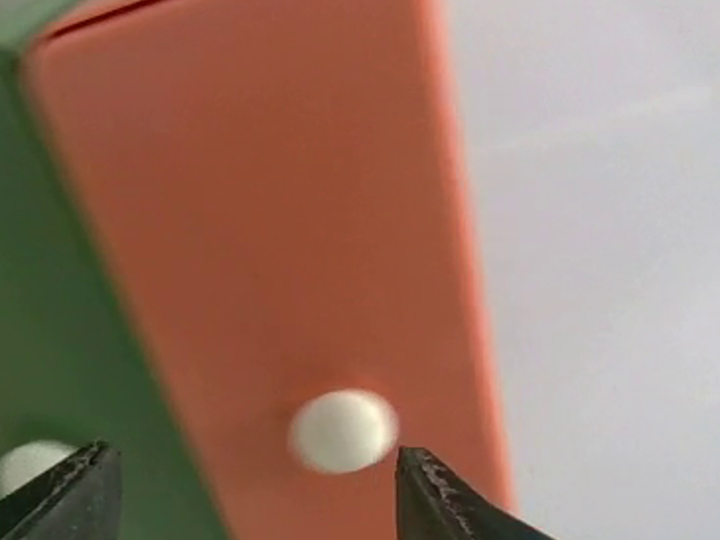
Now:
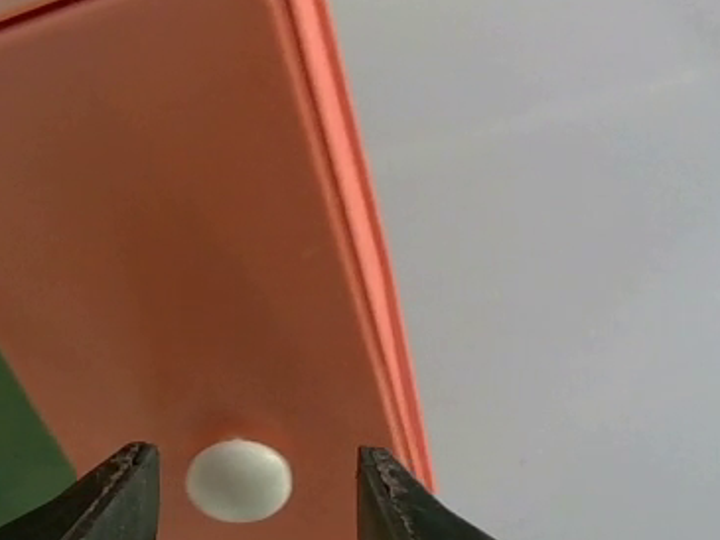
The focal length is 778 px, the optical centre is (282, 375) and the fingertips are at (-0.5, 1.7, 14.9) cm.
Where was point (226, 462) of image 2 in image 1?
[335, 411]
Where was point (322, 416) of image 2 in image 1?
[428, 369]
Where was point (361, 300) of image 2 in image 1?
[465, 259]
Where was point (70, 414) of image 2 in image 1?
[191, 368]
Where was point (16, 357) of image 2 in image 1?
[141, 312]
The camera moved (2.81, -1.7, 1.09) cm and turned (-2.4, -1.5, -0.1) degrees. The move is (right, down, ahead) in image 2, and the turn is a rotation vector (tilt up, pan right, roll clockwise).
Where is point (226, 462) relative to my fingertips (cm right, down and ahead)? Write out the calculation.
Match in image 1: (335, 411)
Lens distortion: small
Corrected for the turn = (335, 411) rotated by (2.4, 1.5, 0.1) degrees = (355, 379)
Shift in x = 355 - 226 = 129 px
Pixels from centre = 355 - 282 = 73 px
Depth = (focal length × move right - pixels from centre × move ahead) / shift = (778 × 2.81 - 73 × 1.09) / 129 = (2186.18 - 79.57) / 129 = 2106.61 / 129 = 16.3 cm
Right of the camera = (x - centre x) × depth / focal length = (226 - 282) × 16.3 / 778 = -1.2 cm
Down from the camera = (y - centre y) × depth / focal length = (462 - 375) × 16.3 / 778 = 1.8 cm
From the fingertips = (right, down, depth) - fingertips = (-1.2, 1.8, 16.3) - (-0.5, 1.7, 14.9) = (-0.7, 0.1, 1.4) cm
Between the fingers? maybe
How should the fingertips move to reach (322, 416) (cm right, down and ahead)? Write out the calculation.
Match in image 1: (428, 369)
Lens distortion: small
Corrected for the turn = (428, 369) rotated by (2.4, 1.5, 0.1) degrees = (449, 337)
Shift in x = 449 - 322 = 127 px
Pixels from centre = 449 - 282 = 167 px
Depth = (focal length × move right - pixels from centre × move ahead) / shift = (778 × 2.81 - 167 × 1.09) / 127 = (2186.18 - 182.03) / 127 = 2004.15 / 127 = 15.8 cm
Right of the camera = (x - centre x) × depth / focal length = (322 - 282) × 15.8 / 778 = 0.8 cm
Down from the camera = (y - centre y) × depth / focal length = (416 - 375) × 15.8 / 778 = 0.8 cm
From the fingertips = (right, down, depth) - fingertips = (0.8, 0.8, 15.8) - (-0.5, 1.7, 14.9) = (1.3, -0.9, 0.9) cm
Between the fingers? maybe
